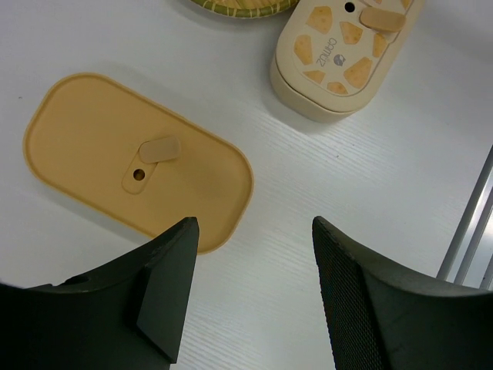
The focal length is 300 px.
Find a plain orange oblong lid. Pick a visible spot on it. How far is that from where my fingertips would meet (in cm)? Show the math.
Where the fingertips would meet: pixel (252, 224), depth ≈ 14.9 cm
Plain orange oblong lid: pixel (132, 155), depth ≈ 25.0 cm
Ahead = object depth − fingertip depth = 25.0 − 14.9 = 10.1 cm
Right of the fingertips ≈ -10.0 cm
Down from the fingertips ≈ -4.4 cm
Straight-line distance = √(ahead² + right² + down²) = √(10.1² + (-10.0)² + (-4.4)²) = 14.9 cm
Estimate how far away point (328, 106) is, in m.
0.27
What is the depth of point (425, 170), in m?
0.33
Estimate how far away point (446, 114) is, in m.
0.33
